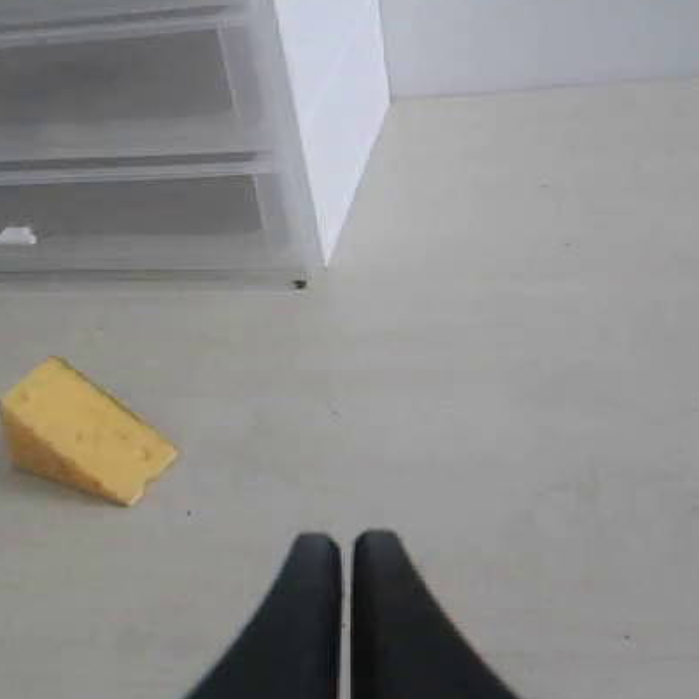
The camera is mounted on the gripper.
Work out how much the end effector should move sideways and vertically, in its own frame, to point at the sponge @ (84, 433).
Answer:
left 10.9 cm, then down 8.4 cm
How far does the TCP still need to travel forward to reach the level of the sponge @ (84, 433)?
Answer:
23.0 cm
